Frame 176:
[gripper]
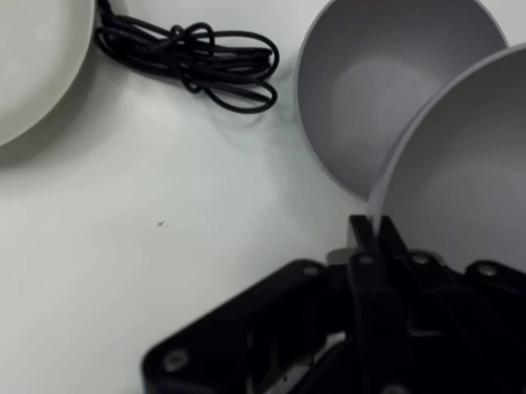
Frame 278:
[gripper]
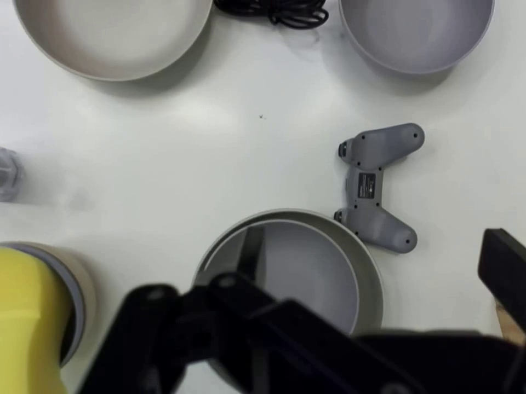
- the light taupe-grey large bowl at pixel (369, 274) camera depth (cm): 45.6
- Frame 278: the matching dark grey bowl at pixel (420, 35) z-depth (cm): 46.3
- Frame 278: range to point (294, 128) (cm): 49.3
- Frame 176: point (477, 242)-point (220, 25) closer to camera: point (477, 242)
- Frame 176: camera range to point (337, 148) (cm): 32.4
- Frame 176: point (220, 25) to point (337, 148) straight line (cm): 13.9
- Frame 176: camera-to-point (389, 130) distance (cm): 33.1
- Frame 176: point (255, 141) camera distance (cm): 34.0
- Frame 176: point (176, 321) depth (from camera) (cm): 34.2
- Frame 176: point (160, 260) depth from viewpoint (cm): 33.8
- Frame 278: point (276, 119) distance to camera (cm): 49.4
